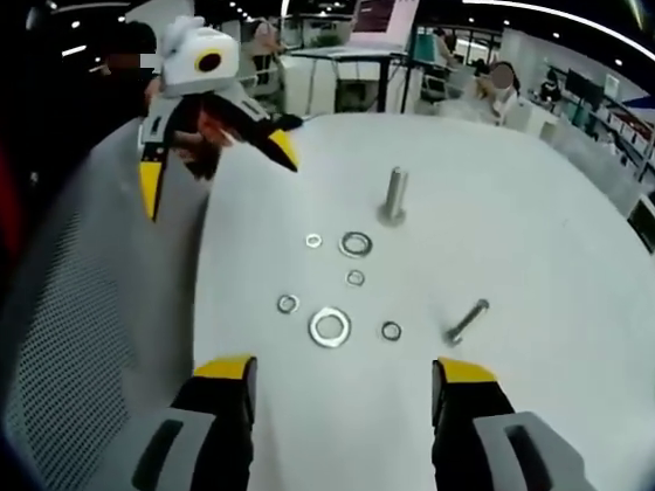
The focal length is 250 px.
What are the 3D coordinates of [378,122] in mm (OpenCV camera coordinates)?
(119, -295, 533)

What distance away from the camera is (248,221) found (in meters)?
0.288

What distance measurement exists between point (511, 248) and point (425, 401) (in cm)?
23.0

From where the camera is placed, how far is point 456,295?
217 millimetres

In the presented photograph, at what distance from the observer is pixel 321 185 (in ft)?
1.107

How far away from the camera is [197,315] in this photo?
0.202 metres

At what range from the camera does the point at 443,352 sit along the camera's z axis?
17.8 centimetres

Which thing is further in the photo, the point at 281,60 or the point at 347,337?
the point at 281,60

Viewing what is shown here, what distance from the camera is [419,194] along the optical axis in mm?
327

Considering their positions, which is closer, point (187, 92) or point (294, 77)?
point (187, 92)

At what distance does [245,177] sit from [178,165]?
0.352 feet

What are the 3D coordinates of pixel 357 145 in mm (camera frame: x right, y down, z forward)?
(54, -186, 434)

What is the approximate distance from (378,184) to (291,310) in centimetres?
22.1

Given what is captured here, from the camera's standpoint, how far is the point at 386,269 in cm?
23.9

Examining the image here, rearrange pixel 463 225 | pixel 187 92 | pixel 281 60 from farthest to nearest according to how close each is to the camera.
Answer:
pixel 281 60
pixel 463 225
pixel 187 92

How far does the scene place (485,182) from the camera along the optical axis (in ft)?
1.205

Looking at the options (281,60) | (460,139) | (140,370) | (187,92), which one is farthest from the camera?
(281,60)

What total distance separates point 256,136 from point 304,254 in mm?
132

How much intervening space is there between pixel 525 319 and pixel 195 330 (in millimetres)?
327

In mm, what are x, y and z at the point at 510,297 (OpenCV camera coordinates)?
(197, 55, 210)

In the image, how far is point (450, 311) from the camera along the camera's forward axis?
0.671ft

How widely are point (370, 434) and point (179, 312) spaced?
19.8 cm

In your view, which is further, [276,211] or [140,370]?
[276,211]
